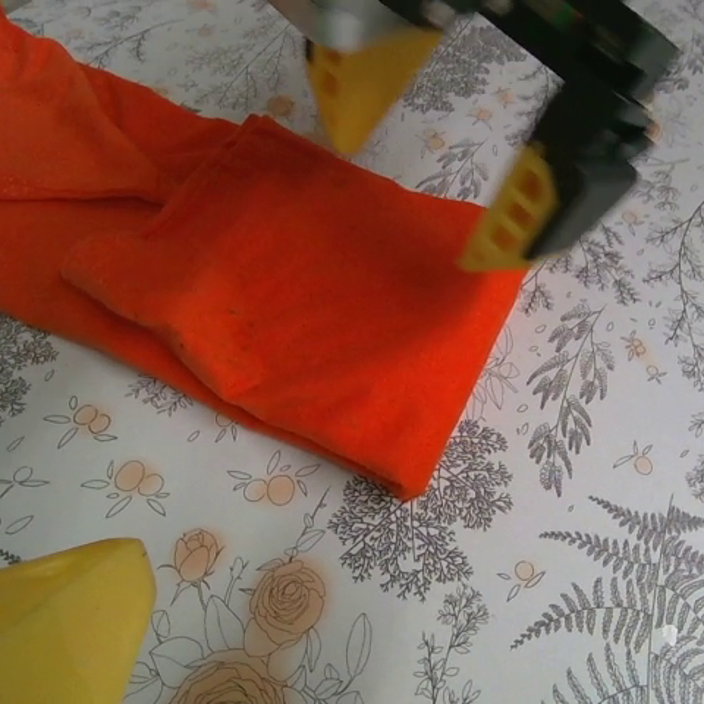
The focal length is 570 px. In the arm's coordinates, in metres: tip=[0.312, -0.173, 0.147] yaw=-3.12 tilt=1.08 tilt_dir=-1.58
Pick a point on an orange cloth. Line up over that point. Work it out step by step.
Orange cloth: pixel (294, 292)
Where the gripper would land: (414, 669)
Error right in the image ≈ -0.059 m
Error up in the image ≈ 0.155 m
Image right, in the arm's axes = (cos(yaw), sin(yaw)) = (cos(-3.12), sin(-3.12)) = (-1.000, -0.022)
Image up, in the arm's axes = (-sin(yaw), cos(yaw)) = (0.022, -1.000)
Move = error right × image right + error up × image up = -0.059 × (-1.000, -0.022) + 0.155 × (0.022, -1.000) = (0.062, -0.154) m
Goal = tip + move = (0.312, -0.173) + (0.062, -0.154) = (0.374, -0.327) m
Length of the move = √(0.062² + (-0.154)²) = 0.166 m
Lined up before moving (within 0.02 m)? 0.166 ≥ 0.02, so no
